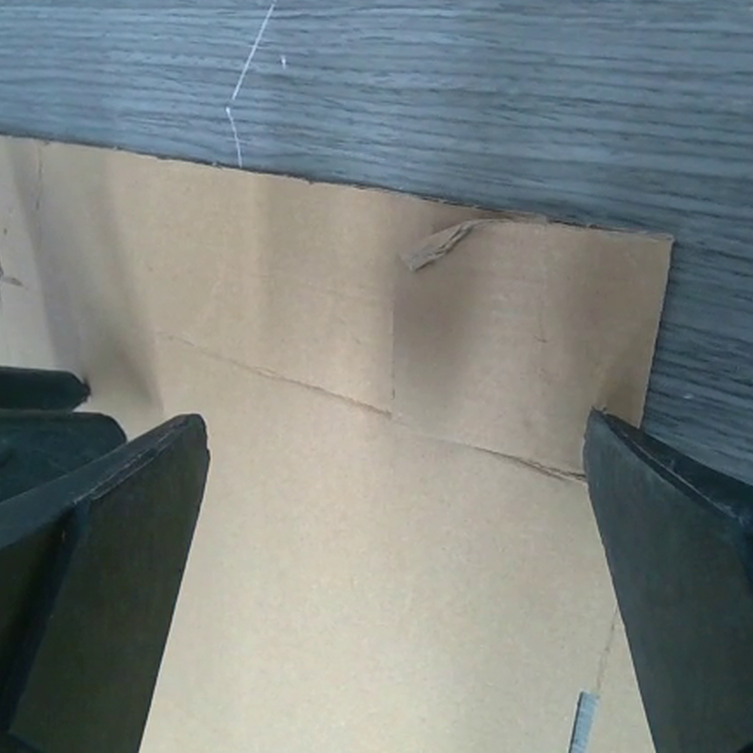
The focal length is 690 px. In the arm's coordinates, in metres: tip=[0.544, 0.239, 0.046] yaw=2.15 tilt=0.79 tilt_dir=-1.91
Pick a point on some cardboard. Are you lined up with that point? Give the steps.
Cardboard: at (399, 588)
Where the gripper would land if lowered straight down: (448, 389)
Offset right in the image ≈ -0.017 m
Offset up in the image ≈ -0.066 m
Image right, in the arm's axes = (cos(yaw), sin(yaw)) = (cos(2.15), sin(2.15)) = (-0.547, 0.837)
Image up, in the arm's axes = (-sin(yaw), cos(yaw)) = (-0.837, -0.547)
Move = offset right * image right + offset up * image up = -0.017 * (-0.547, 0.837) + (-0.066) * (-0.837, -0.547) = (0.065, 0.022) m
Goal = tip + move = (0.544, 0.239) + (0.065, 0.022) = (0.609, 0.261) m
Distance to move = sqrt(0.065^2 + 0.022^2) = 0.069 m
Lined up (within 0.02 m)? 0.069 >= 0.02, so no
